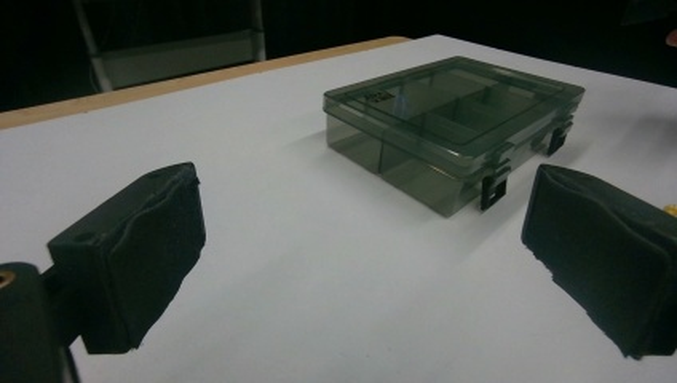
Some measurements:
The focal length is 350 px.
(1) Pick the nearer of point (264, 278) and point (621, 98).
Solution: point (264, 278)
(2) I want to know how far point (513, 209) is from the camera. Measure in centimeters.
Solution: 24.1 cm
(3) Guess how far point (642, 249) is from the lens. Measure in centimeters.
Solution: 5.8 cm
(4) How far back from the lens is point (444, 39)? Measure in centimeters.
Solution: 68.9 cm
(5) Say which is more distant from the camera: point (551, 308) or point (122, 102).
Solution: point (122, 102)
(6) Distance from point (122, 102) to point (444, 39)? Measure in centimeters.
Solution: 58.1 cm
